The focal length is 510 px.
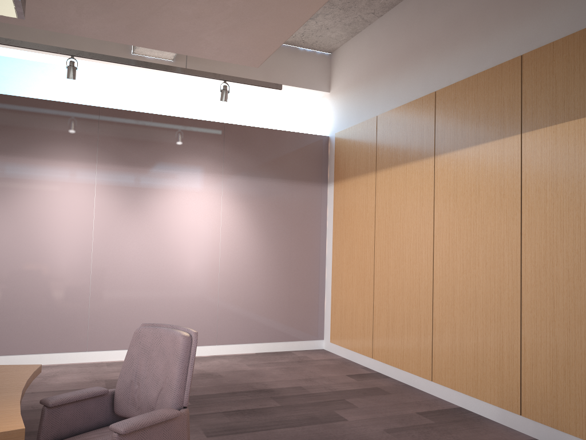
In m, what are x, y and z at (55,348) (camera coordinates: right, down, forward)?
(-2.72, 1.47, 5.82)

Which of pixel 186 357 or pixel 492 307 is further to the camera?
pixel 492 307

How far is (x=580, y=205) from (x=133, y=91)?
5.33m

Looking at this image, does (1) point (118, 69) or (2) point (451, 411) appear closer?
(2) point (451, 411)

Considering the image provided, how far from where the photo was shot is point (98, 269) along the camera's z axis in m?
6.04

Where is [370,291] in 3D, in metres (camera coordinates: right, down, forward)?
(0.93, 0.86, 6.11)

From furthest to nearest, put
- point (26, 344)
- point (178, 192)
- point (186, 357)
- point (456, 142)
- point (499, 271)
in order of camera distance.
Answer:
point (178, 192) → point (26, 344) → point (456, 142) → point (499, 271) → point (186, 357)

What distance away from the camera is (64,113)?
5.96 m

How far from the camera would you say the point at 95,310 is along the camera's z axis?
6.01 meters

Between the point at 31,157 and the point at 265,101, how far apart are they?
125 inches

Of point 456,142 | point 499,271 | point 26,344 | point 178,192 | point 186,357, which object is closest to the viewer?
point 186,357

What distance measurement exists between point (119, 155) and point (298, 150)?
240 cm

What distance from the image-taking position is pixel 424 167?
5.28m

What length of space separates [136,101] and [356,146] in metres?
2.92

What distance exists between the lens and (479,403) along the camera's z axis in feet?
14.5

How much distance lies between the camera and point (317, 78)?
732cm

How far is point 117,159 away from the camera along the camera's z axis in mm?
6172

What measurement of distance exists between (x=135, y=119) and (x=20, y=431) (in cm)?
506

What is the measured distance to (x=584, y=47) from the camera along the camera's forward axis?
3.66 meters

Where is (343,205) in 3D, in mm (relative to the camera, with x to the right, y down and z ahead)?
(682, -189, 6830)

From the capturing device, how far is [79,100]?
20.8 feet

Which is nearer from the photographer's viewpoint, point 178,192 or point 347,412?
point 347,412

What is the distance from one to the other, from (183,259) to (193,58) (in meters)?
2.62
